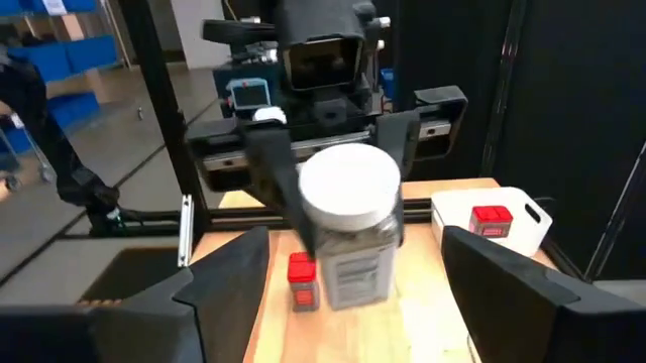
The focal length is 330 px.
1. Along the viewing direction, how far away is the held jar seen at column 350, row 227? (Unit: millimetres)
147
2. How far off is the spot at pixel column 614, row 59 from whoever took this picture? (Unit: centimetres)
112.7
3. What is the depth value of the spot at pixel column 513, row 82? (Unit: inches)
47.6
